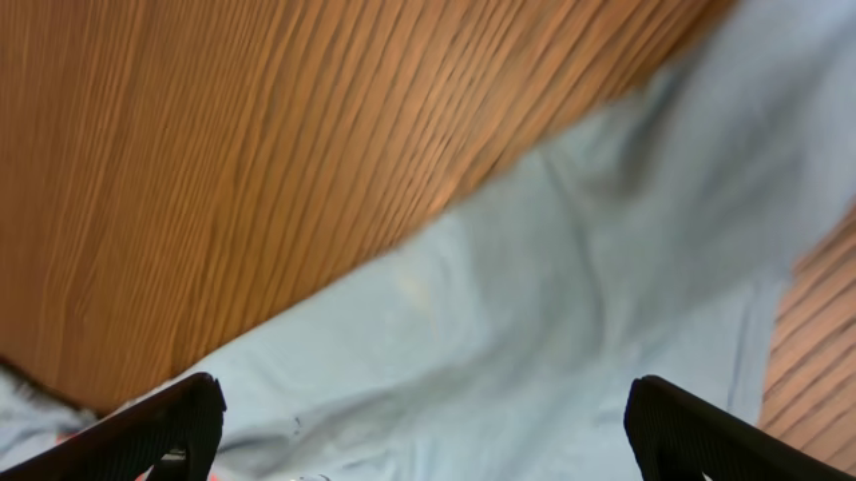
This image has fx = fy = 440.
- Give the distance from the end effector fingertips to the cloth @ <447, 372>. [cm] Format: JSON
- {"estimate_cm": 17.3}
